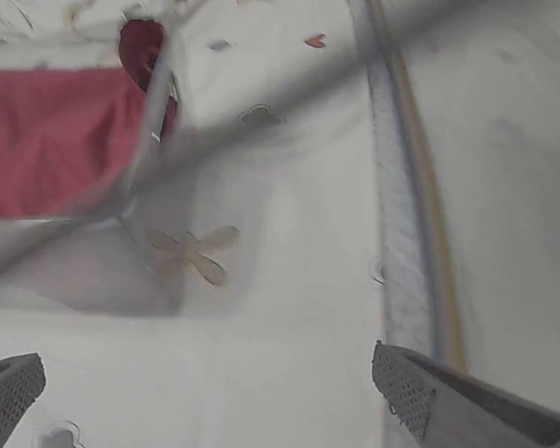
### What distance separates the spot at (307, 1) from the camera?
About 588 mm

### Give me the depth of the spot at (409, 214).
About 329 mm

### Depth to the spot at (221, 286), please.
About 297 mm

### How far from the camera would you say the spot at (286, 250) is?
About 315 mm

### For the spot at (436, 310) and the spot at (77, 226), how much farther from the camera is the first?
About 108 mm

